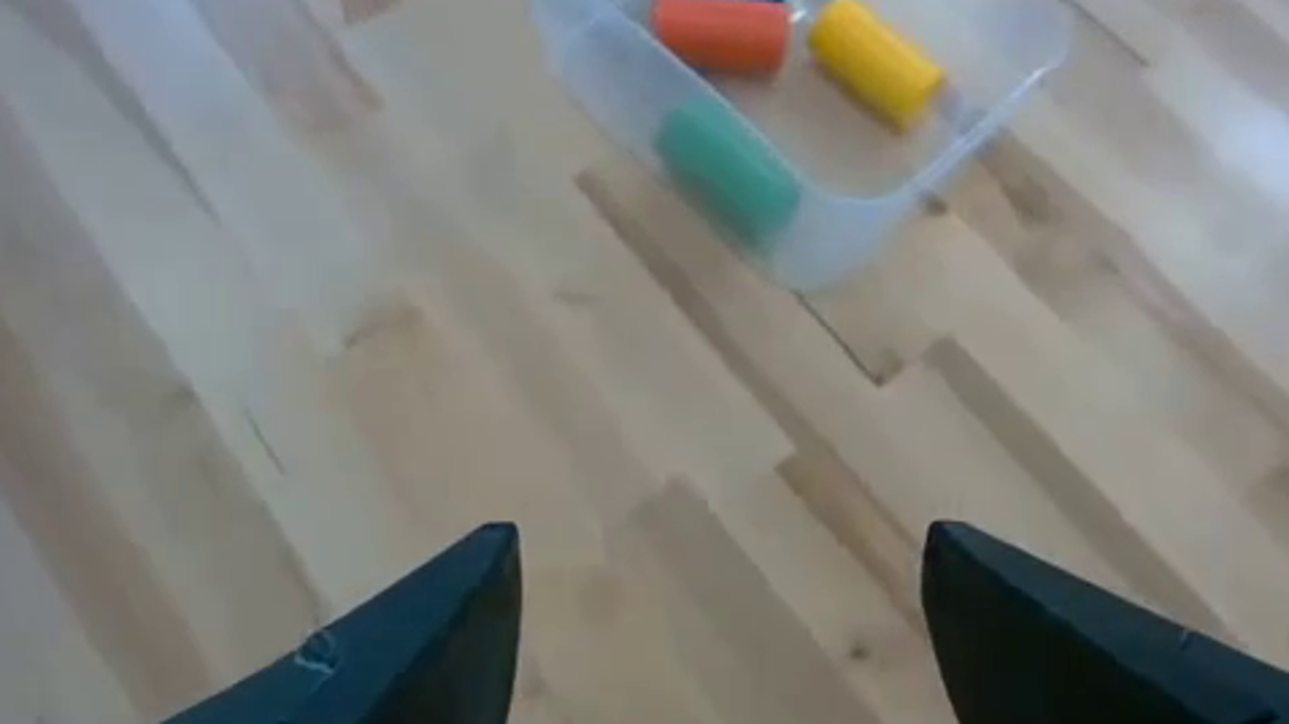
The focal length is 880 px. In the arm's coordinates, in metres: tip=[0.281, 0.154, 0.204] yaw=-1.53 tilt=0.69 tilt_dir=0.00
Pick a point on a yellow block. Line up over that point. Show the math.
Yellow block: at (866, 55)
Spot straight below the gripper: (672, 668)
Gap right in the picture ≈ 0.085 m
Gap up in the picture ≈ 0.261 m
Picture right, in the arm's axes = (cos(yaw), sin(yaw)) = (cos(-1.53), sin(-1.53)) = (0.041, -0.999)
Picture up, in the arm's axes = (-sin(yaw), cos(yaw)) = (0.999, 0.041)
Move = gap right * picture right + gap up * picture up = 0.085 * (0.041, -0.999) + 0.261 * (0.999, 0.041) = (0.264, -0.074) m
Goal = tip + move = (0.281, 0.154) + (0.264, -0.074) = (0.545, 0.080) m
Distance to move = sqrt(0.264^2 + (-0.074)^2) = 0.274 m
Lined up before moving (within 0.02 m)? 0.274 >= 0.02, so no
